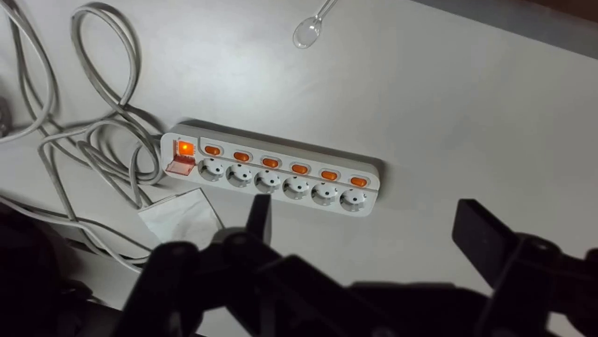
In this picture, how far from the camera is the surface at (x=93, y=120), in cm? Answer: Somewhere near 52.5 cm.
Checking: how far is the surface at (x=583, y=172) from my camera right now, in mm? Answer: About 466 mm.
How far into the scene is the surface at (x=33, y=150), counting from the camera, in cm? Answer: I'd estimate 56.6 cm.
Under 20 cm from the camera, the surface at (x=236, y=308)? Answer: yes
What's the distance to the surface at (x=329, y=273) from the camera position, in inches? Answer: Roughly 24.1 in.
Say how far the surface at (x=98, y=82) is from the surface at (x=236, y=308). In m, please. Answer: About 0.493 m, straight-line.
